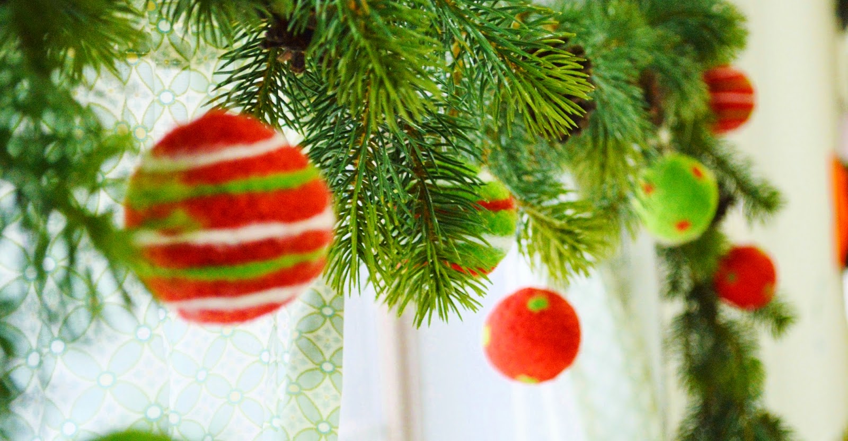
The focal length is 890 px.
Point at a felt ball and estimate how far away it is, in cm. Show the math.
Location: (227, 219)
Edges: (188, 124), (266, 312)
Apparent size = √((266 - 188)² + (312 - 124)²) = 204 px
Physical size ≈ 5.2 cm
Depth = focal length × physical size / apparent size = 890 × 5.2 / 204 = 22.7 cm
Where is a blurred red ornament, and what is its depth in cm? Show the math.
Location: (729, 97)
Edges: (724, 66), (734, 128)
Apparent size = √((734 - 724)² + (128 - 66)²) = 63 px
Physical size ≈ 3.9 cm
Depth = focal length × physical size / apparent size = 890 × 3.9 / 63 = 55.1 cm
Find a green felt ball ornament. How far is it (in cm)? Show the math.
Location: (677, 199)
Edges: (670, 244), (682, 155)
Apparent size = √((682 - 670)² + (244 - 155)²) = 90 px
Physical size ≈ 4.9 cm
Depth = focal length × physical size / apparent size = 890 × 4.9 / 90 = 48.5 cm
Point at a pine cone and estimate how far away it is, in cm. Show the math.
Location: (579, 100)
Edges: (579, 134), (583, 46)
Apparent size = √((583 - 579)² + (134 - 46)²) = 88 px
Physical size ≈ 3.7 cm
Depth = focal length × physical size / apparent size = 890 × 3.7 / 88 = 37.4 cm
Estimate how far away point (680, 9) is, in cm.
52.0
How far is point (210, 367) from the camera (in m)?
0.41
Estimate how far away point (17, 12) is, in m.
0.21
